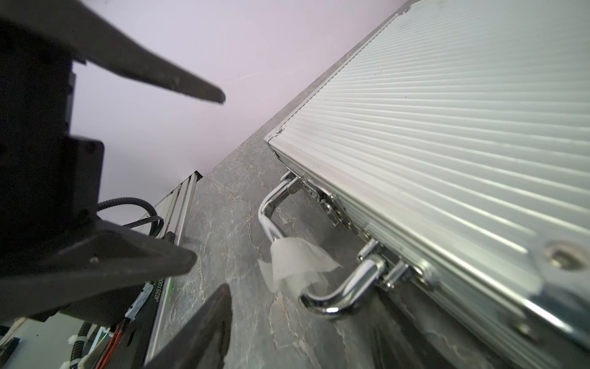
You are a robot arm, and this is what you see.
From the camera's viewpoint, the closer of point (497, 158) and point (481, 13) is point (497, 158).
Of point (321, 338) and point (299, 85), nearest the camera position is point (321, 338).
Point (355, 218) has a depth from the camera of 9.4 centimetres.
